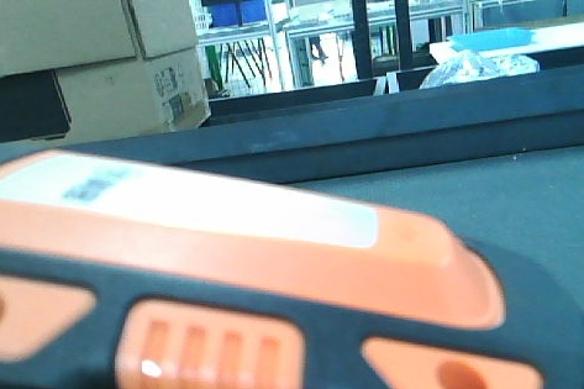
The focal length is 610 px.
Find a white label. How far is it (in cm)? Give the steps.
Position in the image: (154, 194)
Endpoints: (15, 172), (377, 230)
Size in pixels = √((377 − 15)² + (230 − 172)²) = 367 px
Real size ≈ 5.3 cm
Distance = focal length × real size / size in pixels = 610 × 5.3 / 367 = 8.8 cm
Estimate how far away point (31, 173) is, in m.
0.09
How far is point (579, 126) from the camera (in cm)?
69.9
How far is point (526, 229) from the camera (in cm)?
51.8
